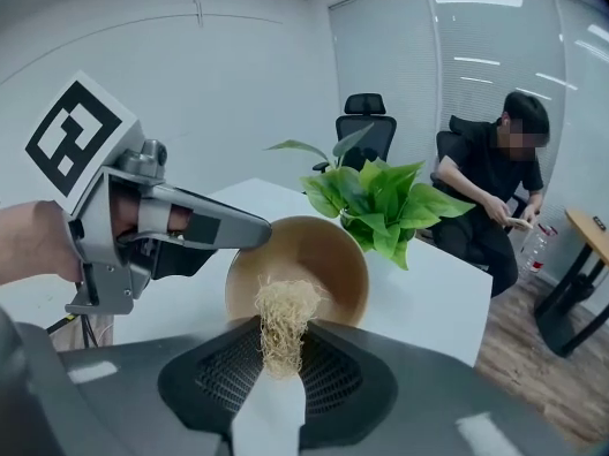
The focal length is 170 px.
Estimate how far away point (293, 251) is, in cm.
17.4
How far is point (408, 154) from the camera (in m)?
1.42
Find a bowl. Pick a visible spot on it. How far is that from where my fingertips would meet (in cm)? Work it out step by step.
Where the fingertips would meet: at (275, 315), depth ≈ 10.7 cm
Bowl: at (316, 258), depth ≈ 17.2 cm
Ahead = object depth - fingertip depth = 17.2 - 10.7 = 6.5 cm
Right of the fingertips ≈ 3.7 cm
Down from the fingertips ≈ -2.8 cm
Distance = √(ahead² + right² + down²) = √(6.5² + 3.7² + (-2.8)²) = 8.0 cm
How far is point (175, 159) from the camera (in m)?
1.23
